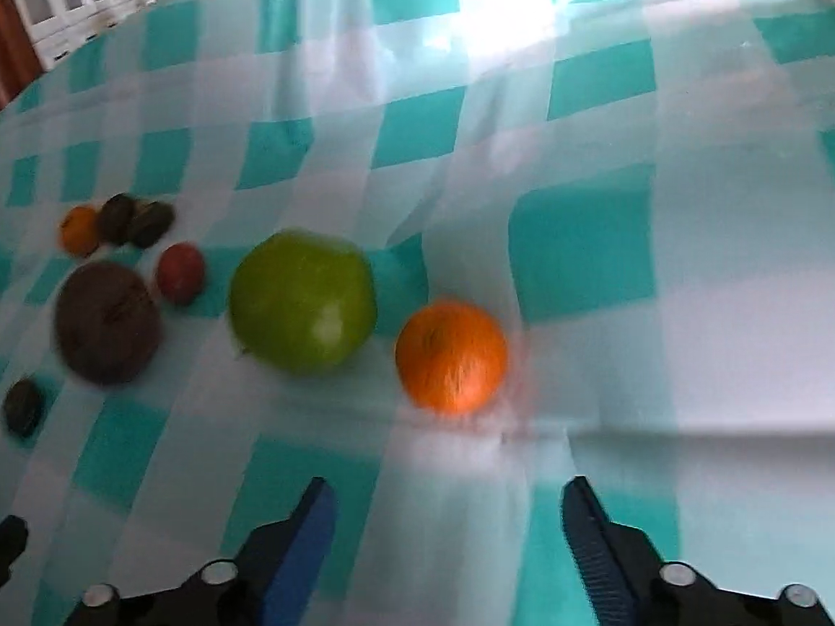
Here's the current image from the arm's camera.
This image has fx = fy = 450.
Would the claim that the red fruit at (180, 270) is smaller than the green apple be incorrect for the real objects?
No.
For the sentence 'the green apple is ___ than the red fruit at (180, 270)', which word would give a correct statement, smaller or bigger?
Bigger.
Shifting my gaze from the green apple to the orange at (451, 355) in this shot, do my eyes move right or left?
Right.
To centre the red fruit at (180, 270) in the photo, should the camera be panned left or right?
Left.
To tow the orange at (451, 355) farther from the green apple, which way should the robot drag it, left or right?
Right.
